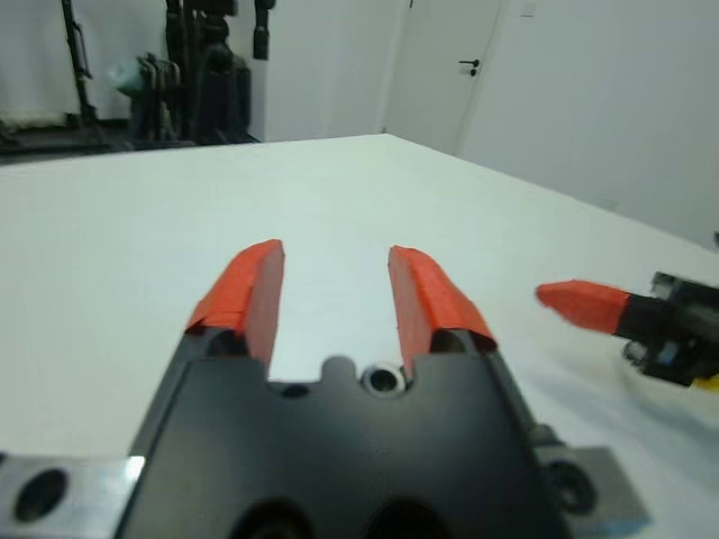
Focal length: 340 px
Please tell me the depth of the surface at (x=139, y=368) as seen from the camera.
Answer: Roughly 21cm from the viewpoint.
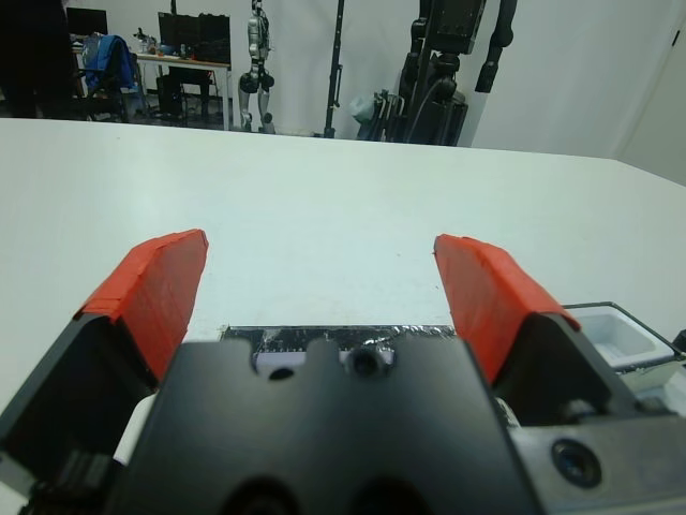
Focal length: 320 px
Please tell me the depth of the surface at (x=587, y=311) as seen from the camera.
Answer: Roughly 18cm from the viewpoint.
